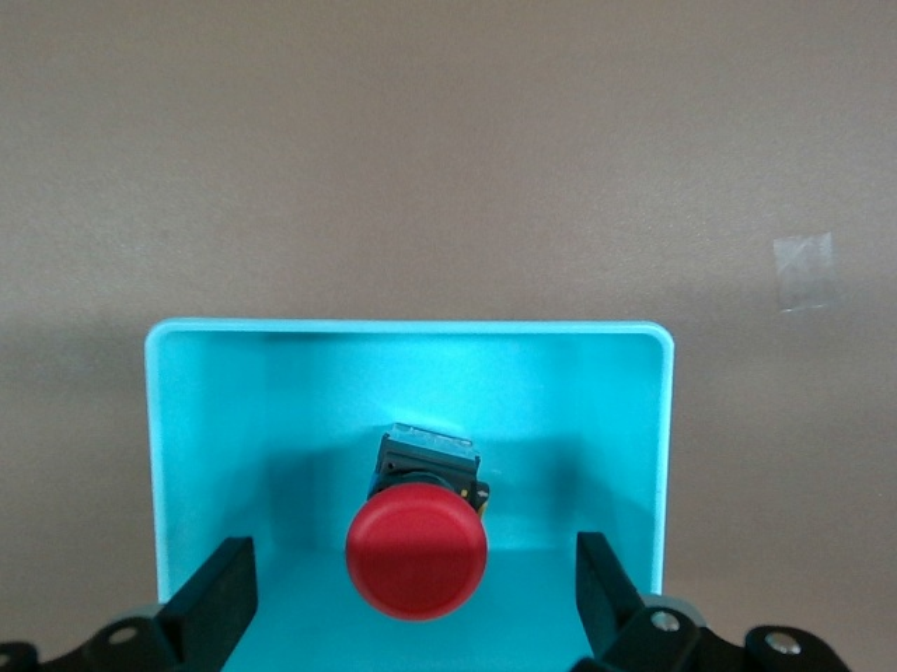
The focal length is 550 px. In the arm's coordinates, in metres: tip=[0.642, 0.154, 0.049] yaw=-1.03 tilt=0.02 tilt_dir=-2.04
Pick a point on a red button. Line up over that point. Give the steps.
Red button: at (415, 542)
Where the gripper would land: (418, 547)
Error right in the image ≈ 0.000 m
Error up in the image ≈ 0.010 m
Image right, in the arm's axes = (cos(yaw), sin(yaw)) = (cos(-1.03), sin(-1.03)) = (0.515, -0.857)
Image up, in the arm's axes = (-sin(yaw), cos(yaw)) = (0.857, 0.515)
Move = error right · image right + error up · image up = 0.000 · (0.515, -0.857) + 0.010 · (0.857, 0.515) = (0.009, 0.005) m
Target = tip + move = (0.642, 0.154) + (0.009, 0.005) = (0.651, 0.159) m
Distance to move = √(0.009² + 0.005²) = 0.010 m
Lined up before the move (within 0.02 m)? 0.010 < 0.02, so yes
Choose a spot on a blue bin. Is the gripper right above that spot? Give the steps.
Blue bin: at (272, 412)
Where the gripper would land: (418, 547)
Error right in the image ≈ -0.061 m
Error up in the image ≈ 0.030 m
Image right, in the arm's axes = (cos(yaw), sin(yaw)) = (cos(-1.03), sin(-1.03)) = (0.515, -0.857)
Image up, in the arm's axes = (-sin(yaw), cos(yaw)) = (0.857, 0.515)
Move = error right · image right + error up · image up = -0.061 · (0.515, -0.857) + 0.030 · (0.857, 0.515) = (-0.006, 0.068) m
Target = tip + move = (0.642, 0.154) + (-0.006, 0.068) = (0.636, 0.222) m
Distance to move = √((-0.006)² + 0.068²) = 0.068 m
Lined up (within 0.02 m)? 0.068 ≥ 0.02, so no
